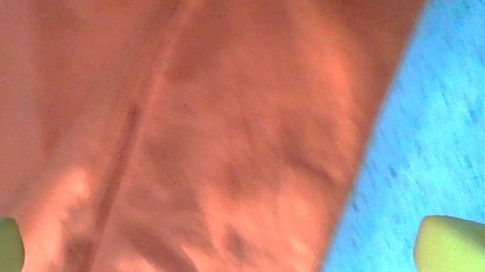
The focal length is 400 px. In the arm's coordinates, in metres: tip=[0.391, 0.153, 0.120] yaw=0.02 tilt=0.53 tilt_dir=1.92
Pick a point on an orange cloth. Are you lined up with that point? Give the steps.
Orange cloth: at (191, 98)
Going straight down, the gripper lands at: (257, 168)
Offset right in the picture ≈ -0.033 m
Offset up in the picture ≈ 0.036 m
Picture right, in the arm's axes = (cos(yaw), sin(yaw)) = (cos(0.02), sin(0.02)) = (1.000, 0.020)
Picture up, in the arm's axes = (-sin(yaw), cos(yaw)) = (-0.020, 1.000)
Move = offset right × picture right + offset up × picture up = -0.033 × (1.000, 0.020) + 0.036 × (-0.020, 1.000) = (-0.034, 0.035) m
New position = tip + move = (0.391, 0.153) + (-0.034, 0.035) = (0.357, 0.188) m
Distance to move = √((-0.034)² + 0.035²) = 0.049 m
Lined up (within 0.02 m)? 0.049 ≥ 0.02, so no
